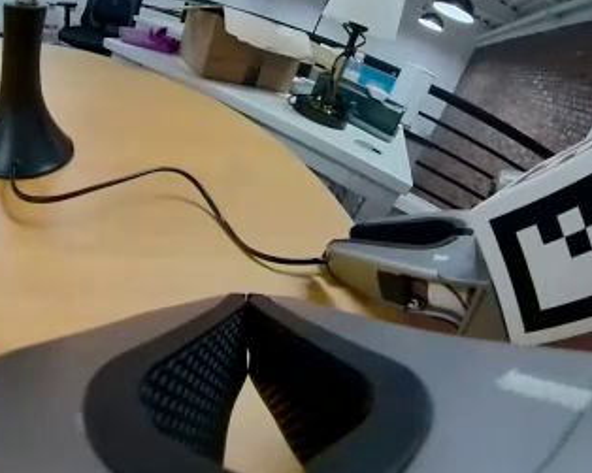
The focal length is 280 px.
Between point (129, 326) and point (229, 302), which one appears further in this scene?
point (229, 302)

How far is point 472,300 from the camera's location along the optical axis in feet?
0.443

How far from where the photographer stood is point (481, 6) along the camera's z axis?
343.9cm

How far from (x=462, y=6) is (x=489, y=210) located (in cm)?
357.2

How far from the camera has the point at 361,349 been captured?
8.1 cm

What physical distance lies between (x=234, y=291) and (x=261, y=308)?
0.103 meters

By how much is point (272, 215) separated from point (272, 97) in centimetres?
42.9

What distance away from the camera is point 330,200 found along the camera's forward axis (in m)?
0.361

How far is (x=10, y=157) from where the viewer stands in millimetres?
152

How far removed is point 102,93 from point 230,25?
0.284m

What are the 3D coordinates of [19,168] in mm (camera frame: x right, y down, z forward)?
(-220, -40, 160)

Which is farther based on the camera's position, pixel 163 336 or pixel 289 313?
pixel 289 313

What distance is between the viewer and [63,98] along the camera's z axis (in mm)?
272

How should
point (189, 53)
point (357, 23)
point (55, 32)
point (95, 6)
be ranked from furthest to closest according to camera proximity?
point (55, 32)
point (95, 6)
point (189, 53)
point (357, 23)

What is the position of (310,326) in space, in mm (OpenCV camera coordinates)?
(5, 28, 91)

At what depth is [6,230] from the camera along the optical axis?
0.136 metres

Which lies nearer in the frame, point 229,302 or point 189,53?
point 229,302

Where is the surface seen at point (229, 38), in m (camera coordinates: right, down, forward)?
(-0.129, -0.404, 0.477)

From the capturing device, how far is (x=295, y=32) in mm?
554

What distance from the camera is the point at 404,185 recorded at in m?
0.498

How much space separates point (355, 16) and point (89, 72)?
0.513 metres

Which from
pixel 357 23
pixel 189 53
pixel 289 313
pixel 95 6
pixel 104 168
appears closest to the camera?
pixel 289 313

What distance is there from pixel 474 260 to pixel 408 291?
43mm
